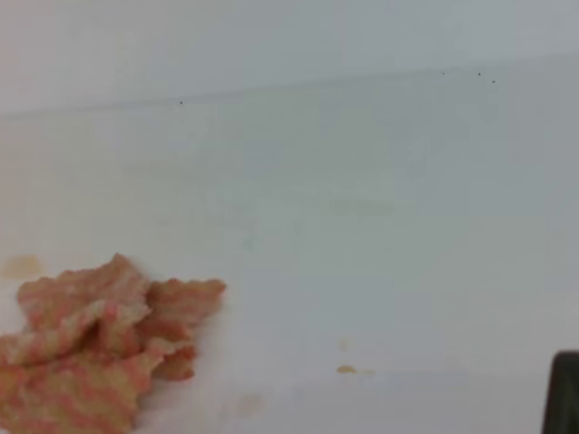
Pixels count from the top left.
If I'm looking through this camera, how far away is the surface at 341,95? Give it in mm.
551 millimeters
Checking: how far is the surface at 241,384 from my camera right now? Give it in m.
0.338 meters
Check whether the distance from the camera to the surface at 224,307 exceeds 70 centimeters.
no
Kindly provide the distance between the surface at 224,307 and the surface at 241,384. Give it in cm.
5.2 centimeters
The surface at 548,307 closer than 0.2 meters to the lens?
no
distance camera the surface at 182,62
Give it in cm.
55.7 centimeters
